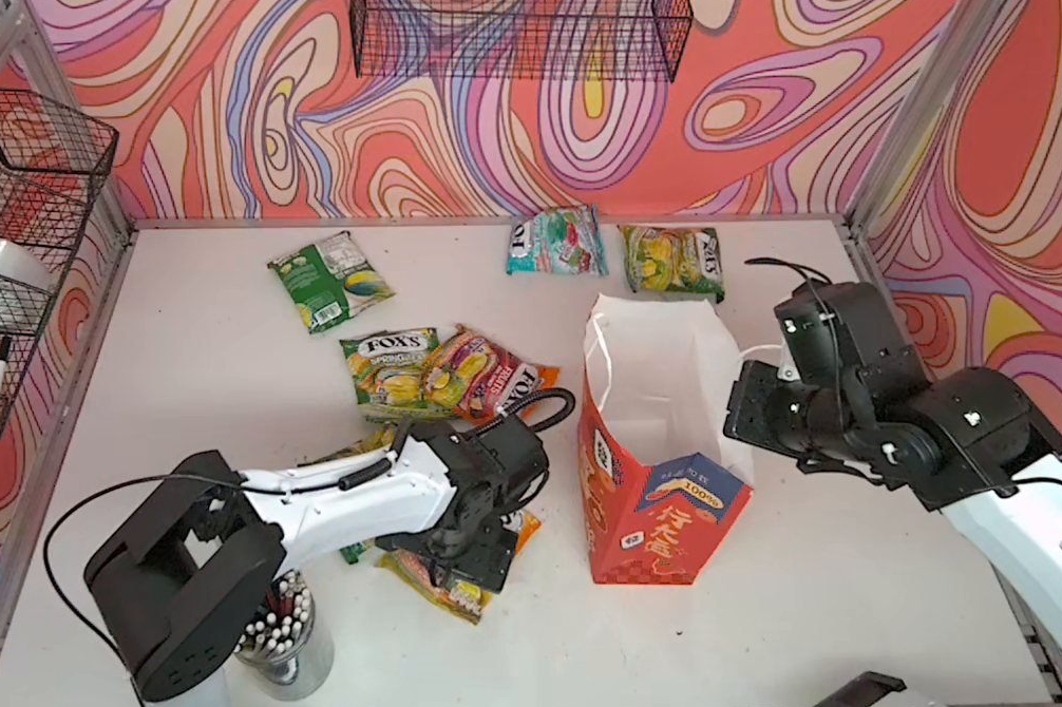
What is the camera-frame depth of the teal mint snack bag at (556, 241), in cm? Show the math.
Actual size ≈ 15.4 cm
Opposite edges: (507, 241), (605, 241)
Apparent size = 605 - 507 = 98 px
Focal length ≈ 770 px
Depth = focal length * actual size / apparent size = 770 * 15.4 / 98 = 121.0 cm
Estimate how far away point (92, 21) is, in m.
1.006
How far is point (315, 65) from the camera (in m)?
1.064
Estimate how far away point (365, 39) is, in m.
0.920
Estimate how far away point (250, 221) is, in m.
1.267
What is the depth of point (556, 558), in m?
0.891
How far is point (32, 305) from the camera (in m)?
0.738
